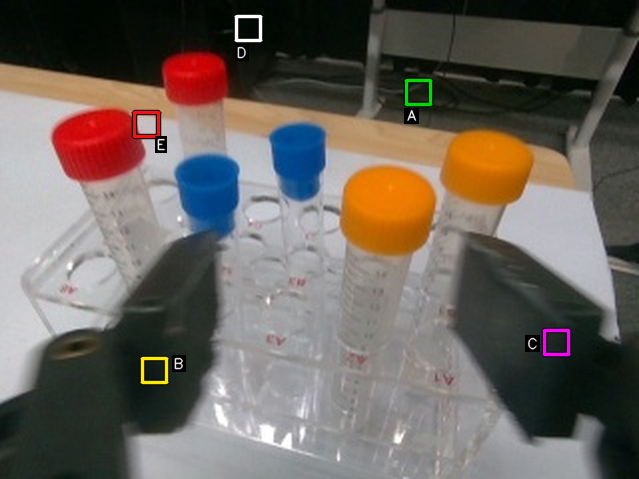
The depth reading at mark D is 1651 millimeters.
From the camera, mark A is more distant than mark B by 1838 millimeters.
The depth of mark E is 375 millimeters.
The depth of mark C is 66 millimeters.
